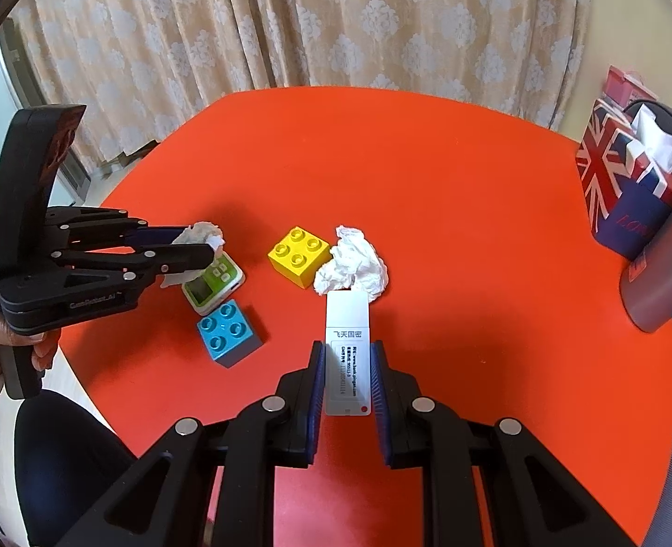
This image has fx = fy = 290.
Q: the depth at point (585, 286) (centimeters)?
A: approximately 16.6 cm
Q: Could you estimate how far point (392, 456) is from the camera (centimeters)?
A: approximately 6.1 cm
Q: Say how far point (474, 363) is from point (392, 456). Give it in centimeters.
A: approximately 11.7 cm
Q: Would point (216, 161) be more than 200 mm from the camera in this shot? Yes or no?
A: yes
